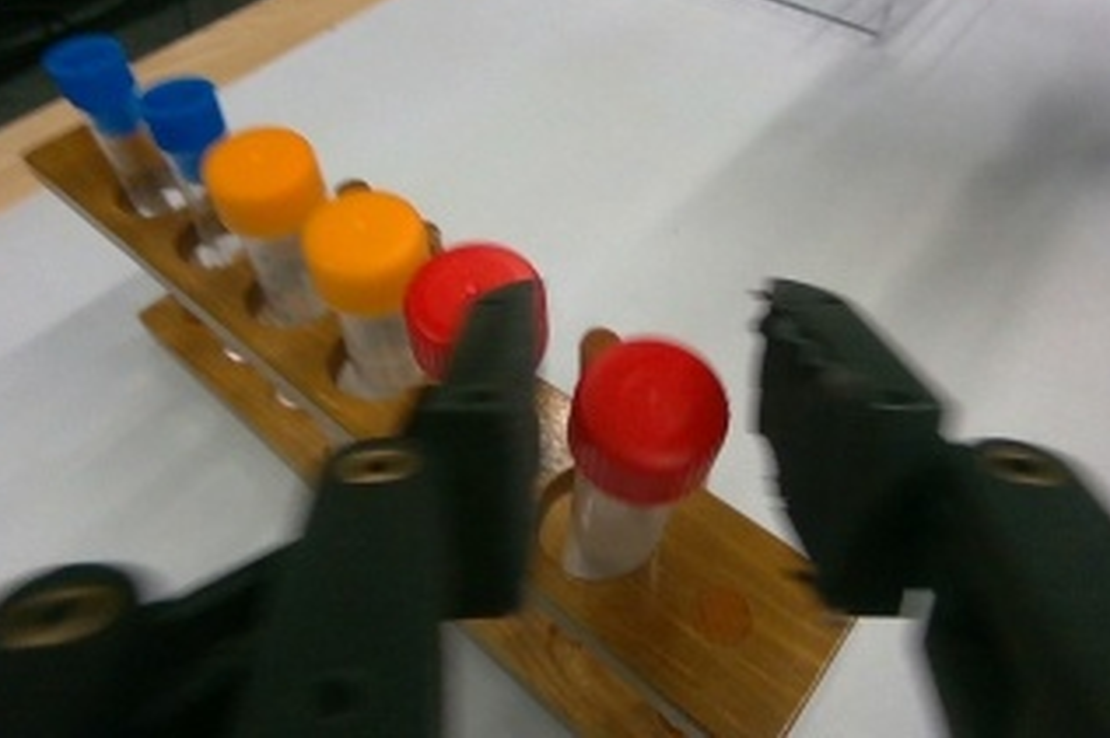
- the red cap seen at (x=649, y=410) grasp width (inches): 0.7
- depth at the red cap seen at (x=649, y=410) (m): 0.086
